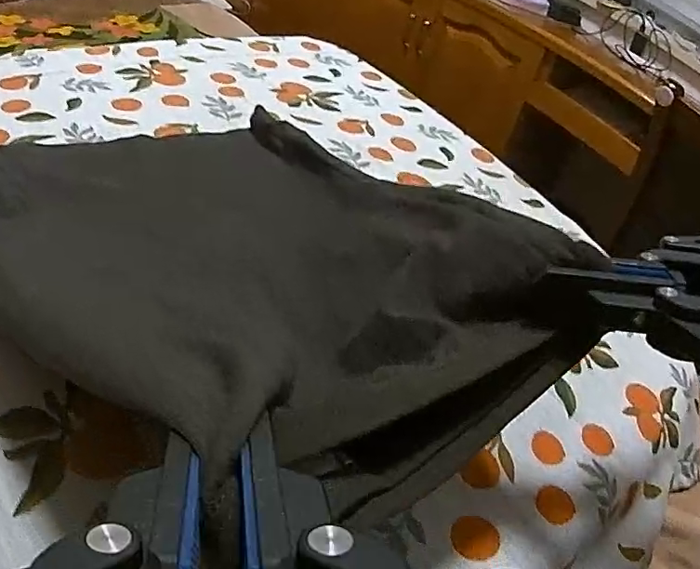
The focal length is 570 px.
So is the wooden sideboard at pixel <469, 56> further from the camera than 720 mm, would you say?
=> yes
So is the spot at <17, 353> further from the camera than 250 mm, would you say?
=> no
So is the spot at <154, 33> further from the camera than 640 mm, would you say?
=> yes
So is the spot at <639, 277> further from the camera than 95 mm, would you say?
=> yes
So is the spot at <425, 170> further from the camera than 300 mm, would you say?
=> yes
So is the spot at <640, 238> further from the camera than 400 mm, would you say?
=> yes
